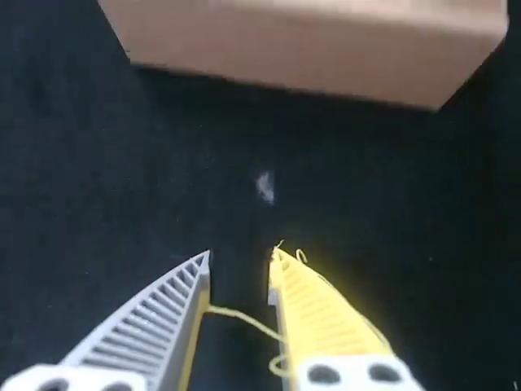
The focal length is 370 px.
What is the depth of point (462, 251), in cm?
17.5
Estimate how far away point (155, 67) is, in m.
0.209
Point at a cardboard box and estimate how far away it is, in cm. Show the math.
Pixel: (408, 52)
Edges: (128, 54), (489, 54)
Size in pixels = 489 - 128 = 361 px
True size: about 17.4 cm
Depth = focal length * true size / size in pixels = 370 * 17.4 / 361 = 17.8 cm
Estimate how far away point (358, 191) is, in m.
0.185
